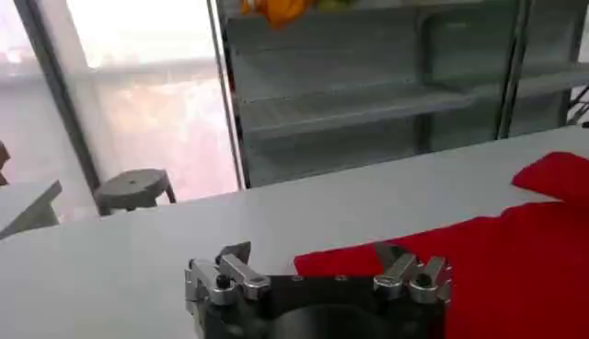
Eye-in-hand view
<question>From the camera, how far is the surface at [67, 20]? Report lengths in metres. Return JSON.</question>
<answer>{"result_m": 1.227}</answer>
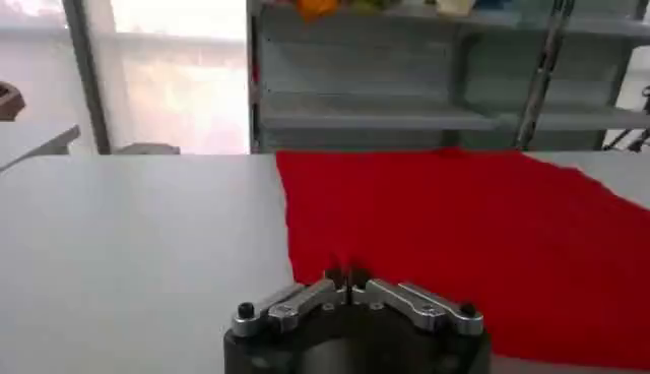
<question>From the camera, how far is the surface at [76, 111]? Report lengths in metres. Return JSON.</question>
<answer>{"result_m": 1.508}</answer>
